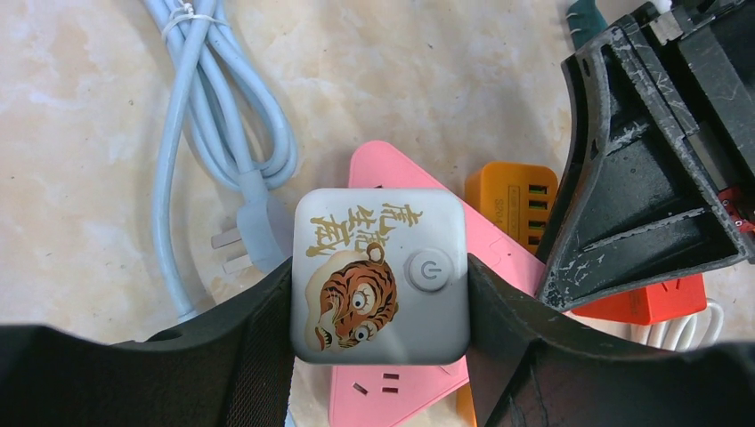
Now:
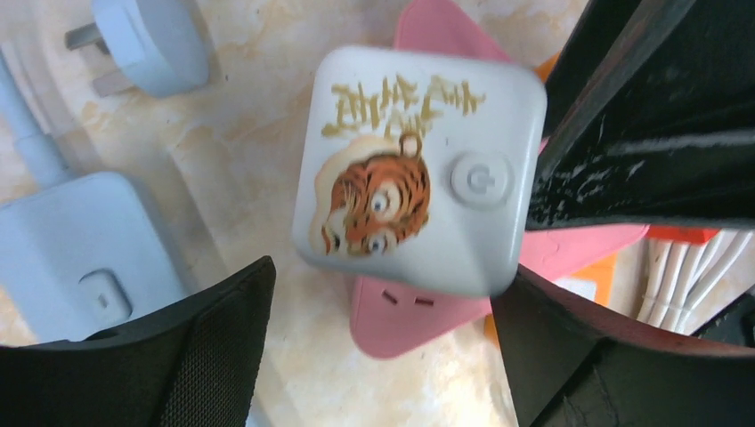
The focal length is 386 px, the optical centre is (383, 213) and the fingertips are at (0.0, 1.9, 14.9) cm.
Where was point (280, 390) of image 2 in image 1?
out of view
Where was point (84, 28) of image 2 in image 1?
[222, 230]
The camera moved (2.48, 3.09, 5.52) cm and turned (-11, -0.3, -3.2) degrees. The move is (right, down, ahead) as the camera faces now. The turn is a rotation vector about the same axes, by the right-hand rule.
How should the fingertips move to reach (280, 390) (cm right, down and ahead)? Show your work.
Match in image 1: out of view, so can't triangulate
Estimated depth ≈ 17.7 cm
Right of the camera = (x - centre x) * depth / focal length = (280 - 383) * 17.7 / 386 = -4.7 cm
Down from the camera = (y - centre y) * depth / focal length = (390 - 213) * 17.7 / 386 = 8.1 cm
From the fingertips = (right, down, depth) - fingertips = (-4.7, 8.1, 17.7) - (0.0, 1.9, 14.9) = (-4.7, 6.2, 2.8) cm
Between the fingers? no
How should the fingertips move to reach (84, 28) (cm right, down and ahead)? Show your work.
Match in image 1: (222, 230)
Lens distortion: small
With the camera's turn undone = (222, 230) rotated by (11, 0.3, 3.2) degrees = (224, 146)
Parallax in x = 224 - 84 = 140 px
Pixels from centre = 224 - 383 = -159 px
Depth = (focal length * move right - pixels from centre * move ahead) / parallax = (386 * 2.48 - (-159) * 5.52) / 140 = (957.28 - (-877.68)) / 140 = 1834.96 / 140 = 13.1 cm
Right of the camera ≈ -10.3 cm
Down from the camera ≈ -6.4 cm
From the fingertips = (right, down, depth) - fingertips = (-10.3, -6.4, 13.1) - (0.0, 1.9, 14.9) = (-10.3, -8.3, -1.8) cm
Between the fingers? no
